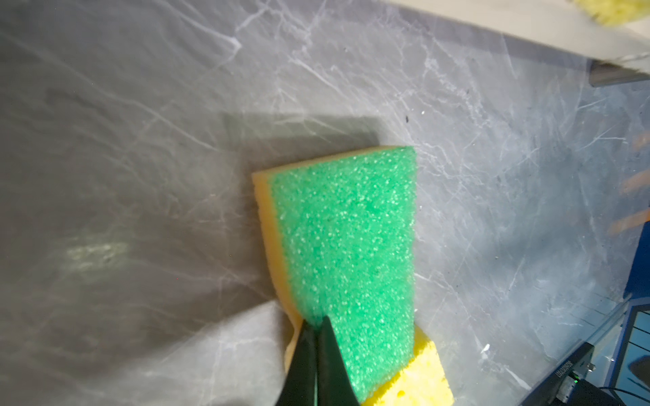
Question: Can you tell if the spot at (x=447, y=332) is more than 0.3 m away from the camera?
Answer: No

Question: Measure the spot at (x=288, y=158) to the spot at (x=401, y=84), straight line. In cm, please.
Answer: 7 cm

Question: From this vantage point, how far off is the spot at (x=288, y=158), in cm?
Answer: 10 cm

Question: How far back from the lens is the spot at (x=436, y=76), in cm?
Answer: 13 cm

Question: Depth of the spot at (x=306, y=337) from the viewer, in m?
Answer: 0.08 m

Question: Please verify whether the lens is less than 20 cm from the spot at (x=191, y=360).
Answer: Yes

